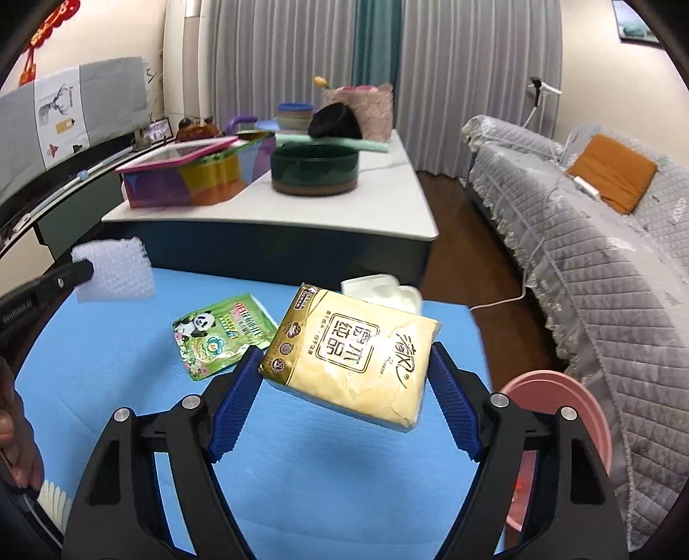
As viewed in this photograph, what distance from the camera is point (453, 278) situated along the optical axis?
0.921m

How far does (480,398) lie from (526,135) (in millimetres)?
1819

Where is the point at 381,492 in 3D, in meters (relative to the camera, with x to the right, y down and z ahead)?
(0.032, 0.178, 0.171)

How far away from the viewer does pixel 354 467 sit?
190 millimetres

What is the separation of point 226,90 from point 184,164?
2099mm

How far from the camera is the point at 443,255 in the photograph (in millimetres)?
1035

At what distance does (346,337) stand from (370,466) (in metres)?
0.161

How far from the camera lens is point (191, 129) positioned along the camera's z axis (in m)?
0.390

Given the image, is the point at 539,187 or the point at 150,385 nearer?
the point at 150,385

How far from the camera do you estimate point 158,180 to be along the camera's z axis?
0.318m

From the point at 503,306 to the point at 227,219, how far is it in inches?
34.53

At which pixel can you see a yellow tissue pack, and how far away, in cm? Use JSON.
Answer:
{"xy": [353, 355], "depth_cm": 10.6}

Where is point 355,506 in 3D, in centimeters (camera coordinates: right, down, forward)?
(0.9, 18.5, 16.1)

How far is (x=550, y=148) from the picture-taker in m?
1.134

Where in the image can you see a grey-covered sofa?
(603, 258)

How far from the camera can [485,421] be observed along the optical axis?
0.066 m

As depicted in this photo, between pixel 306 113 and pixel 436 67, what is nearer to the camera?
pixel 306 113

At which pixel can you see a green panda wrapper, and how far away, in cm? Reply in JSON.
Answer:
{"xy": [219, 334], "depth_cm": 28.2}

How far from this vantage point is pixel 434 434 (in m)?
0.213

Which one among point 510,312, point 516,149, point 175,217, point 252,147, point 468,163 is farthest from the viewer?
point 468,163

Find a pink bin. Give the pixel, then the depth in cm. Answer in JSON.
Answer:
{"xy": [553, 391], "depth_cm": 29.1}
